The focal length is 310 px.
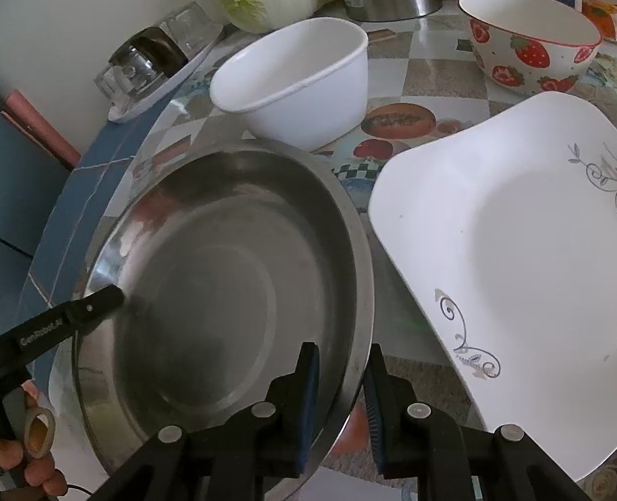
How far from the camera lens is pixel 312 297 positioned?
15.8cm

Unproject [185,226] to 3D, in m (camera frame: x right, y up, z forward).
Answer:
(-0.093, 0.019, 0.217)

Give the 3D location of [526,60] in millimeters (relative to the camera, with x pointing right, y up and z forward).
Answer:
(133, 125, 130)

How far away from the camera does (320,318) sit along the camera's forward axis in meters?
0.152

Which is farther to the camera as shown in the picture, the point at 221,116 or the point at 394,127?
the point at 221,116

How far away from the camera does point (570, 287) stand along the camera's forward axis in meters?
0.105

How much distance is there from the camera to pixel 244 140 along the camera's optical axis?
190 millimetres

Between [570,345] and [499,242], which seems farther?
[499,242]

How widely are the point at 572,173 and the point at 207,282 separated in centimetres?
23.5

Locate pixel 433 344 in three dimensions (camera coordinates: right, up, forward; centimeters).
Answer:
(5.7, -4.3, 12.7)

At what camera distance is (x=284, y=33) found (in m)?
0.204

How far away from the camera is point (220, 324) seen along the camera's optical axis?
0.174 m

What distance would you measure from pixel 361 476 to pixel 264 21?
46.6 cm

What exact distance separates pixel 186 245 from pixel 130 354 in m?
0.093

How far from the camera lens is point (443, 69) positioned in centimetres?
20.5

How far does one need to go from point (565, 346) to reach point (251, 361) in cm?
15.9

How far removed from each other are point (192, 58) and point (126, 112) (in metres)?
0.166

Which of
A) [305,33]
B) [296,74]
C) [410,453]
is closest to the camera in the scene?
[410,453]

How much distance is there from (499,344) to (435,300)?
3.6 centimetres

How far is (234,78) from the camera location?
20.9cm

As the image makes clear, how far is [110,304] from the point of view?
0.199 meters

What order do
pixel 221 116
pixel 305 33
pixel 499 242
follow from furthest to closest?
pixel 221 116 > pixel 305 33 > pixel 499 242
